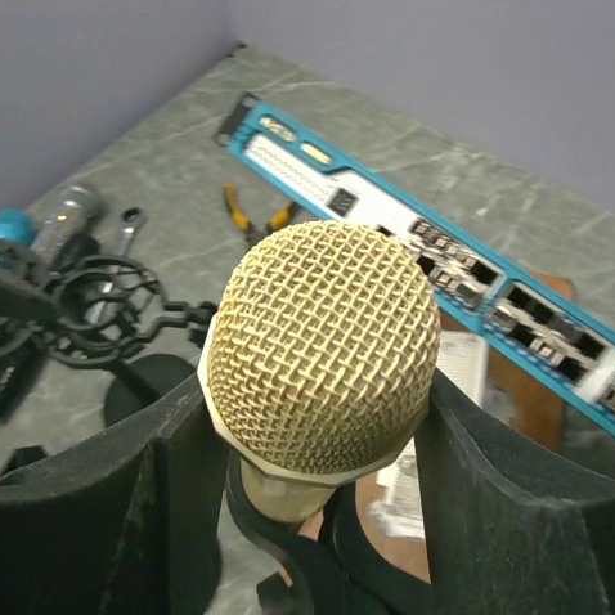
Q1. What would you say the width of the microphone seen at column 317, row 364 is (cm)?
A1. 5.1

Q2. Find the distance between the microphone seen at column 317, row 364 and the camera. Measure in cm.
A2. 10.0

